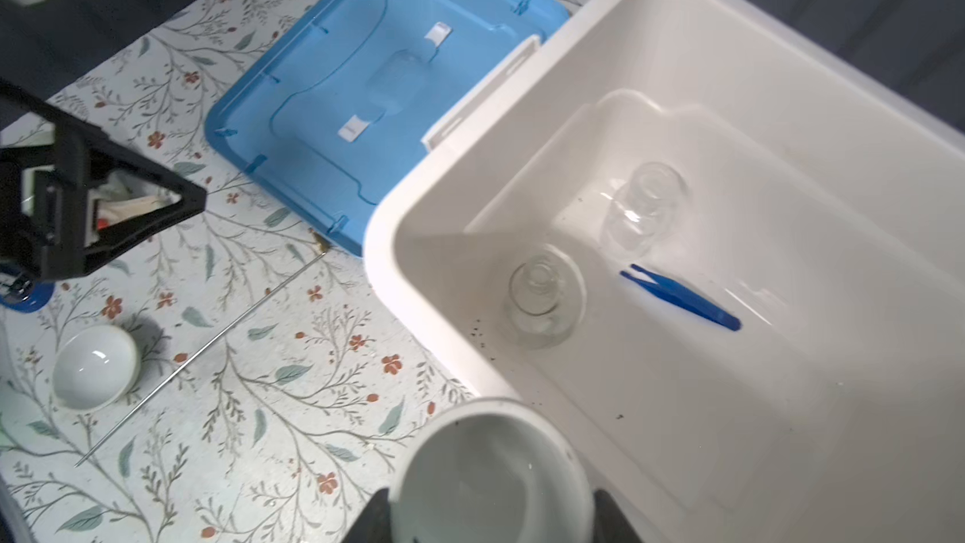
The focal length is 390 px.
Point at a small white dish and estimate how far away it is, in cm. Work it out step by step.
Pixel: (95, 376)
Edge pixels: (77, 334), (111, 402)
Span in the image = √((111 - 77)² + (402 - 334)²) = 76 px
Physical span ≈ 5.8 cm
Depth = focal length × physical span / span in the image = 390 × 5.8 / 76 = 29.8 cm
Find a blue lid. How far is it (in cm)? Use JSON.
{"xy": [355, 72], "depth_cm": 40.3}
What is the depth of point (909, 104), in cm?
18.6
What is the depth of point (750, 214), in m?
0.273
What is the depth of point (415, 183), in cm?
17.6
